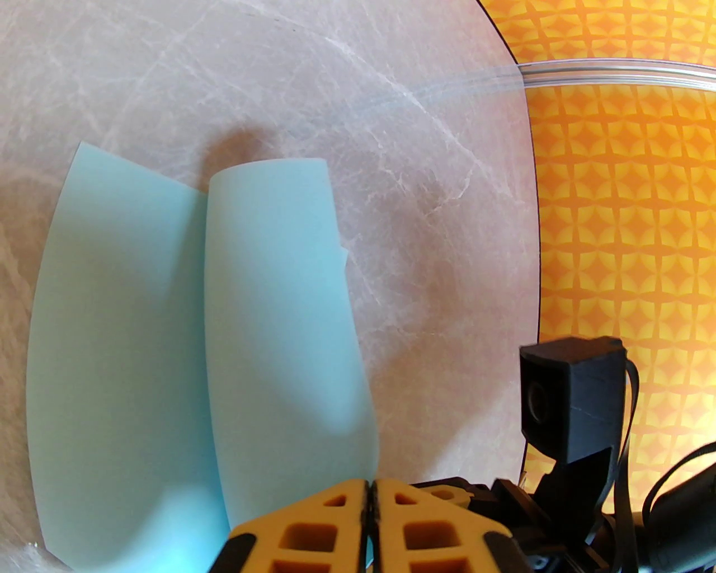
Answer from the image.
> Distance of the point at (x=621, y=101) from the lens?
43.2 cm
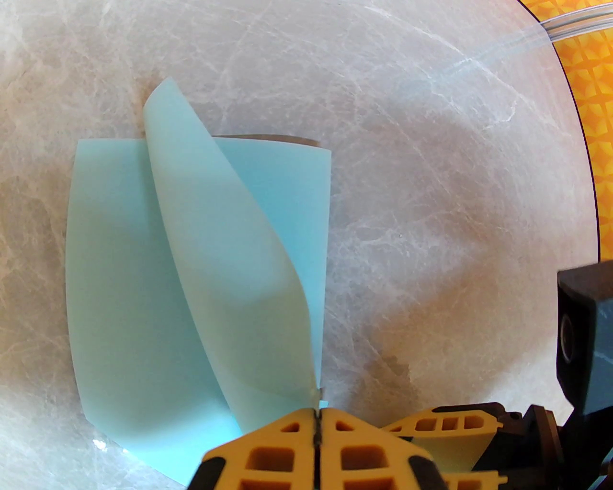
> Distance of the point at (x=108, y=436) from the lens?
9.0 cm
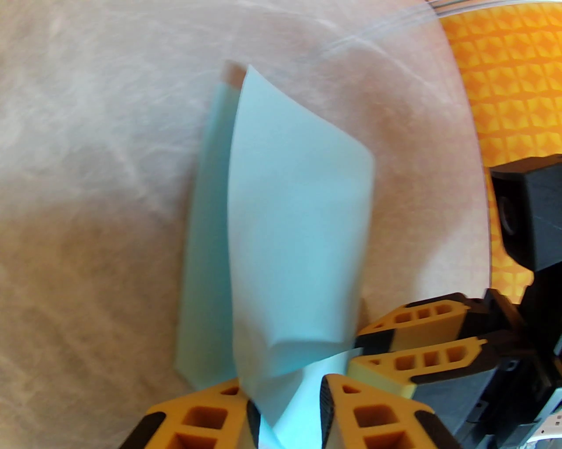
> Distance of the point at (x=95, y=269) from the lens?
7.1 cm
